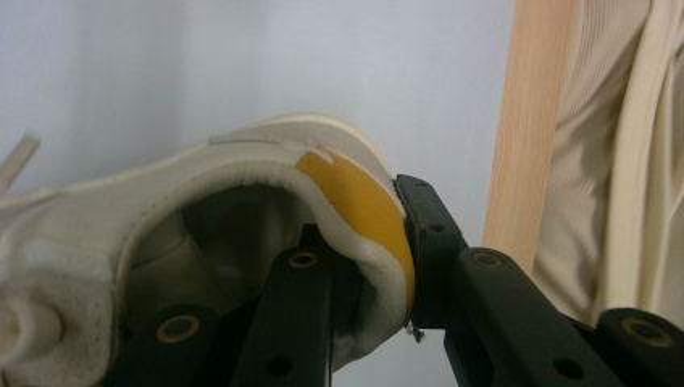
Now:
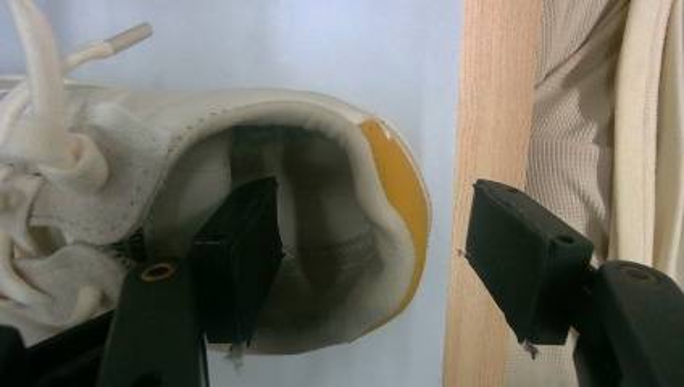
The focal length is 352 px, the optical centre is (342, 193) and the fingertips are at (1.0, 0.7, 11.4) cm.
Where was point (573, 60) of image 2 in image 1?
[582, 115]
